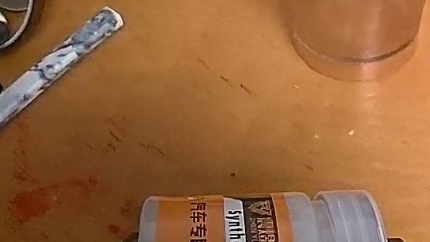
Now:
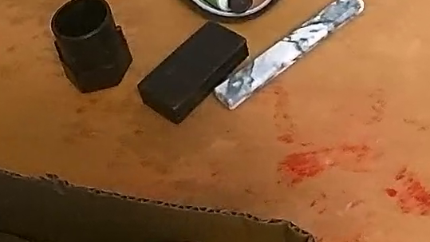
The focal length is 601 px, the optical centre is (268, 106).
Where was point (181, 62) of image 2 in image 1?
out of view
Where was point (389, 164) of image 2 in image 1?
[116, 197]
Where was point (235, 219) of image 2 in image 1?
out of view
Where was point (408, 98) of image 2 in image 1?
[150, 120]
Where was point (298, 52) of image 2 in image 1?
[44, 81]
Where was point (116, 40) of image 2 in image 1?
out of view
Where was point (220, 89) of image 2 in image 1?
out of view
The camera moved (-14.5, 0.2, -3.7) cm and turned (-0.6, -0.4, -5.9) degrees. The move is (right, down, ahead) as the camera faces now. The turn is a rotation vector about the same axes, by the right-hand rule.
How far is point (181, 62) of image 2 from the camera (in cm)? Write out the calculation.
In image 1: out of view, so can't triangulate
Depth ≈ 35.9 cm
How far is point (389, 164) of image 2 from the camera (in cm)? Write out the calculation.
In image 1: (116, 197)
Lens distortion: too large to triangulate
Depth ≈ 32.8 cm
